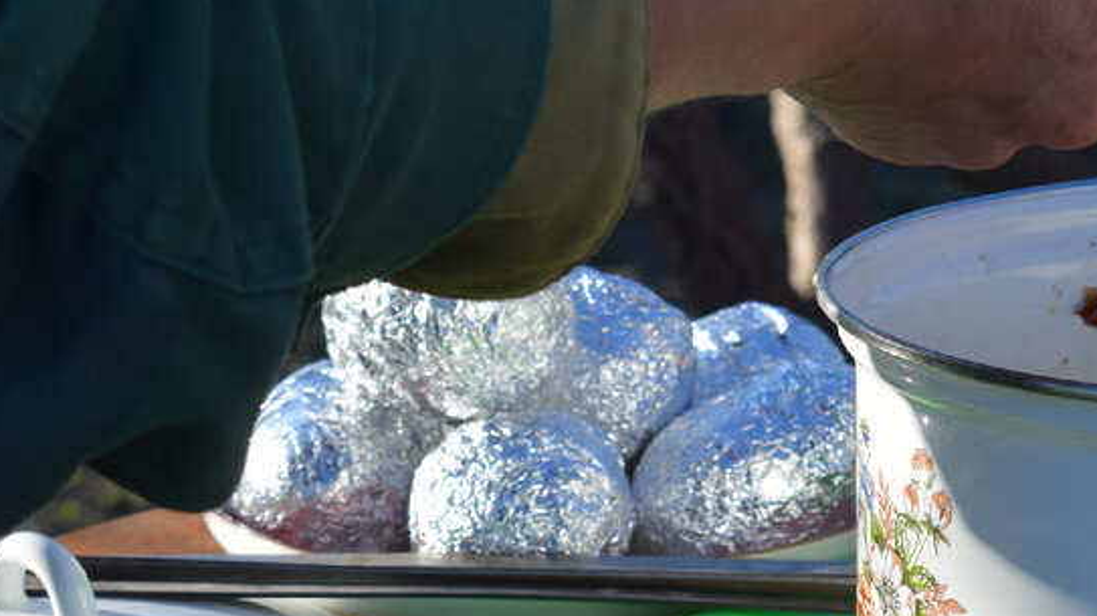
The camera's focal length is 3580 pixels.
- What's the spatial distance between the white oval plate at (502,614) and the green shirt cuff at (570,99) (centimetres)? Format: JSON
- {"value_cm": 36.0}
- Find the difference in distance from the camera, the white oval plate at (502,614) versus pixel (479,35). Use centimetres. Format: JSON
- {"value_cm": 35.5}
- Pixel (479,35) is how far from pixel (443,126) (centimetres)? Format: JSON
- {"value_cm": 2.1}
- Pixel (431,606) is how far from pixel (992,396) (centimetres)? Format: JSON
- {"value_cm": 30.0}
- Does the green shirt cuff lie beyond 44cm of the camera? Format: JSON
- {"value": true}
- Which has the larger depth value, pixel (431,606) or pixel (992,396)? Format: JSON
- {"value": "pixel (431,606)"}
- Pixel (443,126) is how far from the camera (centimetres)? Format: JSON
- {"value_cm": 75.1}
